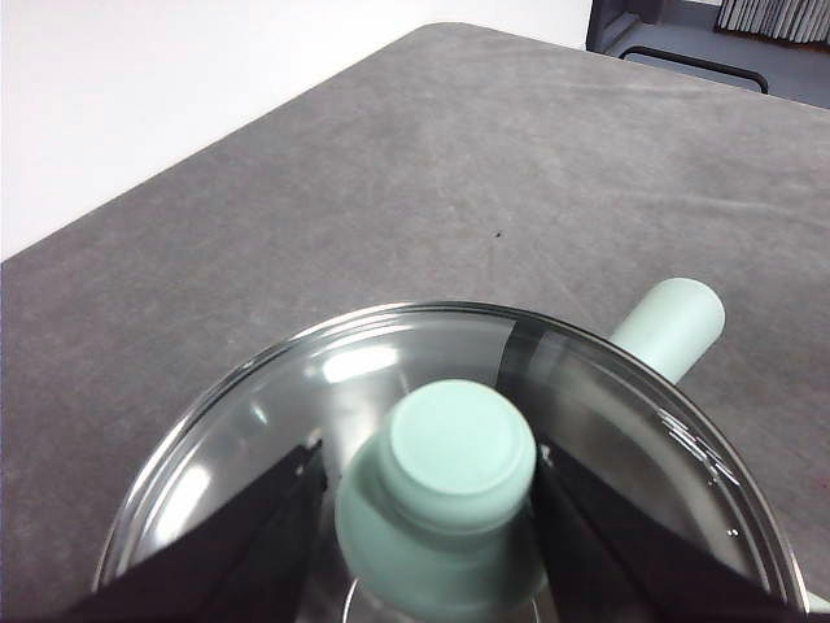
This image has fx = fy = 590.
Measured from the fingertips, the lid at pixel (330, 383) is 7.9 centimeters away.
